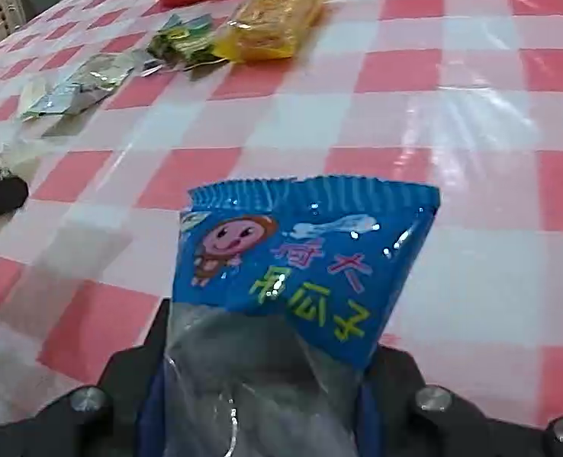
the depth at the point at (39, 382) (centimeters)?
19.7 cm.
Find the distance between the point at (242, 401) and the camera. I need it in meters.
The point at (242, 401) sits about 0.094 m away.
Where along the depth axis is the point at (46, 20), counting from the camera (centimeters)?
Somewhere near 74.7 cm.
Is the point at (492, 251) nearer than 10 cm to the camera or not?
Nope.
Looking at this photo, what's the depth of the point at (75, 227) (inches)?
The depth is 10.7 in.
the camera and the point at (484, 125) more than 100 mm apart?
Yep.
